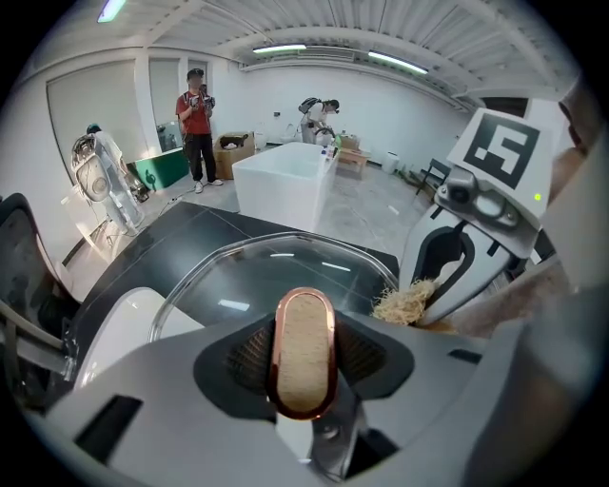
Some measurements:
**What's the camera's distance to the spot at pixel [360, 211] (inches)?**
Along the camera's viewing axis, the spot at pixel [360, 211] is 69.3 in out.

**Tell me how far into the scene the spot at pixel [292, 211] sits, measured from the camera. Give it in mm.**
From the lens, the spot at pixel [292, 211] is about 1156 mm away.

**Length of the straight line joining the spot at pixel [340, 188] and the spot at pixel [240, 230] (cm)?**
The spot at pixel [240, 230] lies at a distance from the spot at pixel [340, 188] of about 221.5 cm.

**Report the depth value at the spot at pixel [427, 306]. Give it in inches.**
Measured from the camera, the spot at pixel [427, 306] is 3.6 in away.

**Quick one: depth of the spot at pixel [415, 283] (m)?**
The spot at pixel [415, 283] lies at roughly 0.108 m from the camera.

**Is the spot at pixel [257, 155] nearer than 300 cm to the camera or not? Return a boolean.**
True

